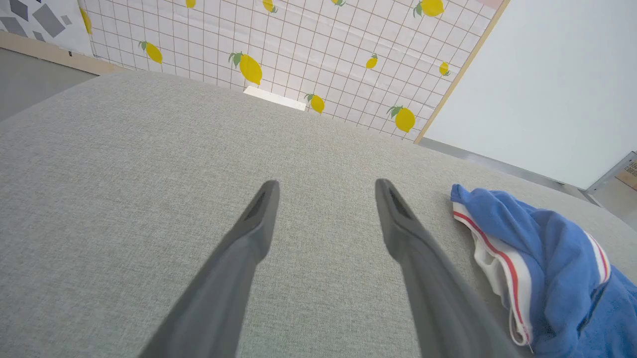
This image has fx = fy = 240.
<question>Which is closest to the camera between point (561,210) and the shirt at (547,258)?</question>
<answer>the shirt at (547,258)</answer>
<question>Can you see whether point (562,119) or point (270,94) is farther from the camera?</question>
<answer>point (562,119)</answer>
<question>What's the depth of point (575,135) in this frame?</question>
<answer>110.5 cm</answer>
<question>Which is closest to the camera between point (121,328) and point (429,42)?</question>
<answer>point (121,328)</answer>
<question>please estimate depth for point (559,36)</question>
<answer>85.6 cm</answer>
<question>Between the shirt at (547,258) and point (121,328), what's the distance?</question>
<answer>31.8 cm</answer>
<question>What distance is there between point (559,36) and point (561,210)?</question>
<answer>87.0 cm</answer>
